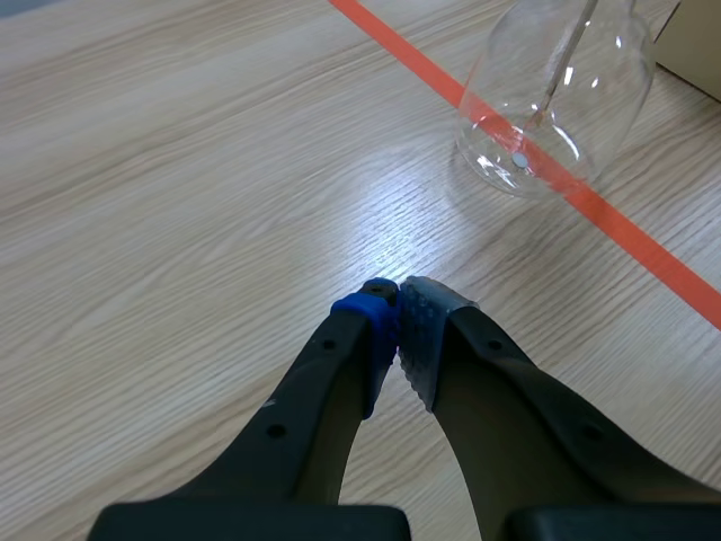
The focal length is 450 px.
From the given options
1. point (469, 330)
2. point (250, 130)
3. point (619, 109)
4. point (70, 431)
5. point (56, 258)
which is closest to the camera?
point (469, 330)

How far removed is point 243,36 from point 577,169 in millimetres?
273

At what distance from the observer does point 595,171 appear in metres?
0.264

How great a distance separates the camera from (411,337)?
0.122 metres

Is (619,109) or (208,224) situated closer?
(619,109)

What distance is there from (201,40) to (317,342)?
34.6cm

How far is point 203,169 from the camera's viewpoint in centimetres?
28.2

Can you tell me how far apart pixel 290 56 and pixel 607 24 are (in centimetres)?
22.5

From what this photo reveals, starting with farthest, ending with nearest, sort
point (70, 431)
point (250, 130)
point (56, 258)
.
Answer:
point (250, 130) > point (56, 258) > point (70, 431)

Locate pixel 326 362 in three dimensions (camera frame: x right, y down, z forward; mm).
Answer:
(-7, 16, 87)

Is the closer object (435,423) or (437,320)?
(437,320)

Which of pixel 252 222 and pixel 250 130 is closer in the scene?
pixel 252 222

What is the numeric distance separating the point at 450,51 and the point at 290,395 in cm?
34.1

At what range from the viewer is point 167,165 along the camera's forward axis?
0.284 m

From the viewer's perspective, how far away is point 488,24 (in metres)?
0.359

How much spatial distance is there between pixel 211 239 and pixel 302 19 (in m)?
0.223

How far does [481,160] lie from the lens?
258 millimetres

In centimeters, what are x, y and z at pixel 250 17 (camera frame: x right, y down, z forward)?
(-9.4, -21.8, 36.4)

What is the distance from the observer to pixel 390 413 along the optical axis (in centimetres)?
20.9

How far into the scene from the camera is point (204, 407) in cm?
21.0

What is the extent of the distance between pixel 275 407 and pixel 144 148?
276 millimetres

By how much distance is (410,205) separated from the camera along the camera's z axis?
26.8 centimetres

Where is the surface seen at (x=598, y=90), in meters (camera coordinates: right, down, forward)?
(0.115, -0.093, 0.215)
